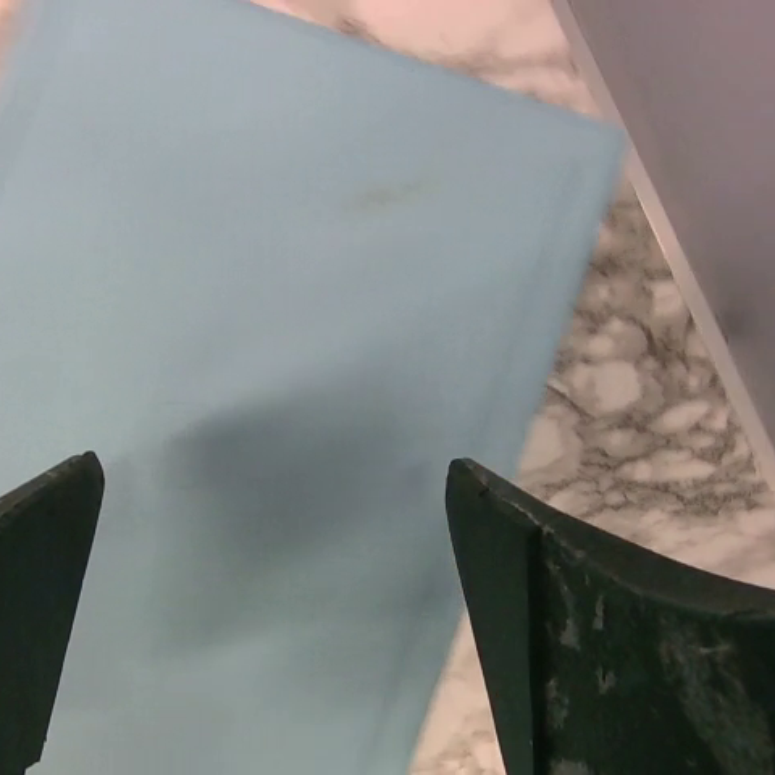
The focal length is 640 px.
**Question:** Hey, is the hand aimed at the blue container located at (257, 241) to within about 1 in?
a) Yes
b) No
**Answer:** a) Yes

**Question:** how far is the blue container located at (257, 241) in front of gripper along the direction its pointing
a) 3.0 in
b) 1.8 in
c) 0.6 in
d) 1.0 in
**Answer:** a) 3.0 in

